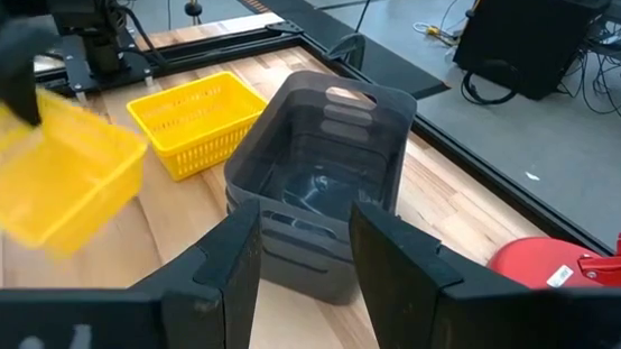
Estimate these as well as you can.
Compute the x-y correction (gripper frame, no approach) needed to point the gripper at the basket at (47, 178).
Left 22.3 cm, down 8.7 cm
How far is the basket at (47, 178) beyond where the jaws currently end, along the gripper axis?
20.7 cm
